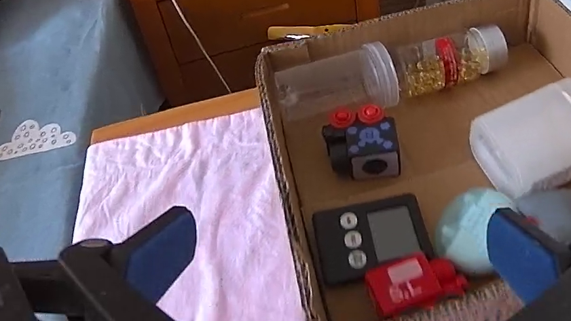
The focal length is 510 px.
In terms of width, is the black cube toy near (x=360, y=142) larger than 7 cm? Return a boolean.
False
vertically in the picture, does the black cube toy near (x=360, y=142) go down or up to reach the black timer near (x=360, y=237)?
Down
